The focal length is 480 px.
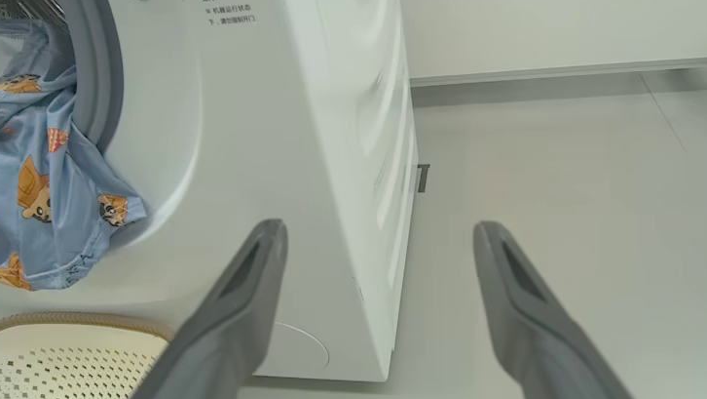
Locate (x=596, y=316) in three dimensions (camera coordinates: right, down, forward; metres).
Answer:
(0.289, 0.139, 0.562)

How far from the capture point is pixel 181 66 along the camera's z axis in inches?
12.32

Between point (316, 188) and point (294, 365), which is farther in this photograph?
point (294, 365)

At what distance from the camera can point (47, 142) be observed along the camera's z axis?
36.7 cm

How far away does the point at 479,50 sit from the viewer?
0.901m

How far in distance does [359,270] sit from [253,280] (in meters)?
0.324

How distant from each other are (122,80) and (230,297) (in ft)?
0.996

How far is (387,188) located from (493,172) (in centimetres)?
34.7

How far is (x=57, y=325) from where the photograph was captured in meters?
0.506

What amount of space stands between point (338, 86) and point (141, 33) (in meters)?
0.136

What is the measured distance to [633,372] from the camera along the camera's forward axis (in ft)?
1.641

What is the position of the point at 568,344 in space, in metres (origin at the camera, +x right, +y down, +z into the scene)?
(0.033, 0.022, 0.072)

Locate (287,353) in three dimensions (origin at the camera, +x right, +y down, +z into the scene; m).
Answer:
(-0.068, 0.160, 0.497)

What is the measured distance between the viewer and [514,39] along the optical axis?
87.8cm

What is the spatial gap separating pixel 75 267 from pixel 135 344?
5.90 inches

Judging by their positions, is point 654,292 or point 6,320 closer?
point 6,320

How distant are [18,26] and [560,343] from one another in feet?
1.582

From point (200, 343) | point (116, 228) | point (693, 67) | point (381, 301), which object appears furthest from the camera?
point (693, 67)

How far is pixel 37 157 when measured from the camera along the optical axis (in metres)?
0.367

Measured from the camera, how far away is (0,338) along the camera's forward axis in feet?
1.679

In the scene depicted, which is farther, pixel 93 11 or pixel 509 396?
pixel 509 396

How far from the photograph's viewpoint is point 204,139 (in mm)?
331

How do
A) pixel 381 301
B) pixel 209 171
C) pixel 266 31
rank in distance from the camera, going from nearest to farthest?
pixel 266 31 < pixel 209 171 < pixel 381 301
